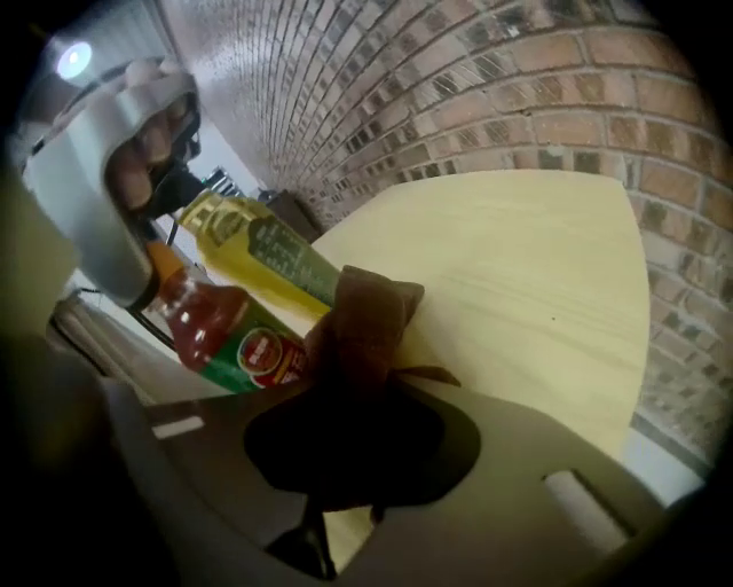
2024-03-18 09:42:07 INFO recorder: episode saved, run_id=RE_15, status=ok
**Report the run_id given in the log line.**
The run_id in the log line is RE_15.

**I want to know how far pixel 494,365 is from the camera.**
~0.089 m

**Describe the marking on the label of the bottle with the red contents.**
The label is green and red with a round emblem on it.

**How much farther away does pixel 423,328 sit than pixel 526,322?**
~0.043 m

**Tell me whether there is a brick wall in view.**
Yes, there is.

**distance camera the point at 364,328**
~0.099 m

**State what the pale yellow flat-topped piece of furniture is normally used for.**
It is a table, normally used for putting things on while working or eating.

